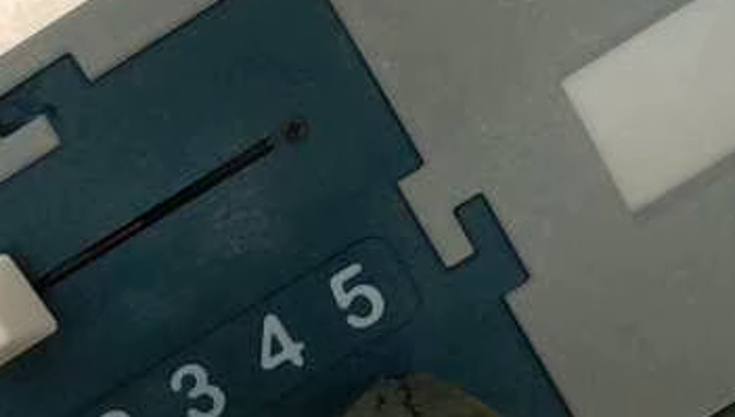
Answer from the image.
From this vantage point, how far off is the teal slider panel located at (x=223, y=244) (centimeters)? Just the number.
14.2
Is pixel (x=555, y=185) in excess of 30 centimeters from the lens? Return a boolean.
False
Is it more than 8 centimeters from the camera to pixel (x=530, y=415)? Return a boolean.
True
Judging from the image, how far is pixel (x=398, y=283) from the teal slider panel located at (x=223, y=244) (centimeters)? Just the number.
2.8
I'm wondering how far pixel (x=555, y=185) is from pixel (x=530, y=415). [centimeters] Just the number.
3.8
